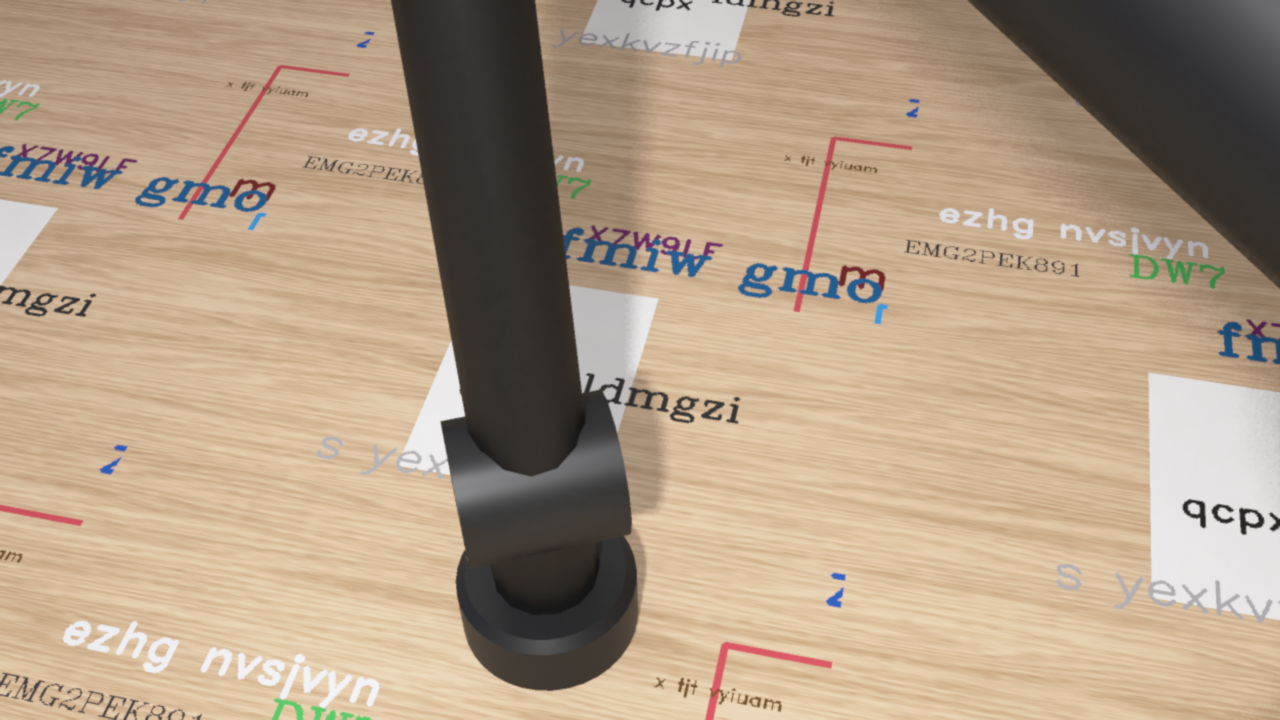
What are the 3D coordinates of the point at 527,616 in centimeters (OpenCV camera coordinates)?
(-4.3, 9.7, 54.1)

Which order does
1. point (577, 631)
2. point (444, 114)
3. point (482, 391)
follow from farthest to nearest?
point (577, 631) → point (482, 391) → point (444, 114)

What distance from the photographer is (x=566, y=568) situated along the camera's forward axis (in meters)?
0.523

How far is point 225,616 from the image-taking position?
0.584 metres

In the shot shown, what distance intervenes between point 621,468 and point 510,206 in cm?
10.8

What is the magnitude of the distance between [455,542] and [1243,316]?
0.392 m

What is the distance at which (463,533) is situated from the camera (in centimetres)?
48.4

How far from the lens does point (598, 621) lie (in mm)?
539

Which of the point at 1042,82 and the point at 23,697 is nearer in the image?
the point at 23,697

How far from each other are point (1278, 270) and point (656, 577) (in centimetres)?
42.9

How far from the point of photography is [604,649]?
0.548 m

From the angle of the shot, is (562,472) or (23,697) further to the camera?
(23,697)

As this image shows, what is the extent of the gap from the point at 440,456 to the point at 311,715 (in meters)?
0.133

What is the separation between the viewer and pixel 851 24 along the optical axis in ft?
2.804

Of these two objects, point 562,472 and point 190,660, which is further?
point 190,660

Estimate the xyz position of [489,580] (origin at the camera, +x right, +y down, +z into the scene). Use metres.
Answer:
(-0.058, 0.085, 0.552)

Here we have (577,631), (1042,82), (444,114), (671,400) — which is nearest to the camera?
(444,114)

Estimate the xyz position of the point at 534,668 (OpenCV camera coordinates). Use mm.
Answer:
(-40, 117, 542)

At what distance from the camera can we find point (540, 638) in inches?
21.05

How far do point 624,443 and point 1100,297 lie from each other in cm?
24.9

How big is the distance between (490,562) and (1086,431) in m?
0.293

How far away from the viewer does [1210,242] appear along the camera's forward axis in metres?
0.723

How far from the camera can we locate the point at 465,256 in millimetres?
438
